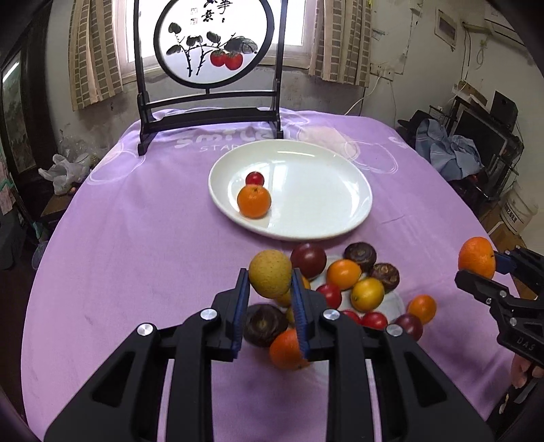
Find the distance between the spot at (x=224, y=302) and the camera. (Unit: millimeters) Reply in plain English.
The depth of the spot at (x=224, y=302) is 88 mm.
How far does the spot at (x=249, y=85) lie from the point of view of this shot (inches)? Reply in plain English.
In camera coordinates, the spot at (x=249, y=85) has a depth of 36.3 in.
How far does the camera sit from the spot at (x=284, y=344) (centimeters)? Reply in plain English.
The spot at (x=284, y=344) sits 14.9 cm from the camera.
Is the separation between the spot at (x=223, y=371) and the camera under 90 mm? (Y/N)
N
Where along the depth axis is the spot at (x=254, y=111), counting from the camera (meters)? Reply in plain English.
The spot at (x=254, y=111) is at a depth of 0.474 m.
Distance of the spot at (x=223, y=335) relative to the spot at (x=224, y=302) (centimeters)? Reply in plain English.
A string stretched from the spot at (x=224, y=302) to the spot at (x=223, y=335) would measure 2.0 cm.
